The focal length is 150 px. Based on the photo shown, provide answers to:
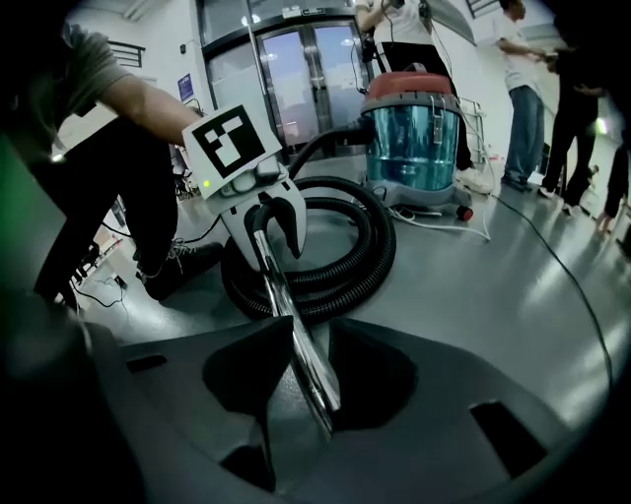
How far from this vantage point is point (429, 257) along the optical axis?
30.3 cm

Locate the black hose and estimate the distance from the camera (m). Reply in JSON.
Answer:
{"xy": [380, 250], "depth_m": 0.280}

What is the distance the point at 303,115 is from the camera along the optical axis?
77.81 inches

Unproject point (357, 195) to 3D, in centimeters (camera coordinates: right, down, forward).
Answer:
(11.8, -13.5, 37.1)

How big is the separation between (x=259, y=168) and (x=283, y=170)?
0.139 ft

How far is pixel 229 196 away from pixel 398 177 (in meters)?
0.450

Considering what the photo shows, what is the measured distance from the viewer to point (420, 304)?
0.222m

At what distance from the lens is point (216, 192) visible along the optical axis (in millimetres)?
150

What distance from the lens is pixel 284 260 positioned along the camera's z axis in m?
0.379

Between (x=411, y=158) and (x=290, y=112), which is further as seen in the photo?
(x=290, y=112)

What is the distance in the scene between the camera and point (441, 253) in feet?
0.998

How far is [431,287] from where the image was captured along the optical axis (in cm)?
24.2

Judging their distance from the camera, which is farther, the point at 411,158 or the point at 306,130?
the point at 306,130

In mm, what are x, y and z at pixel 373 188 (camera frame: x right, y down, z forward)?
(190, -183, 432)

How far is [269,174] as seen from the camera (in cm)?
14.7

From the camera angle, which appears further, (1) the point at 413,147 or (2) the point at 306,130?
(2) the point at 306,130

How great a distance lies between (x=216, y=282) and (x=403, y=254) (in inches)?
18.77

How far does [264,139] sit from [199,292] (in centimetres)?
38.6
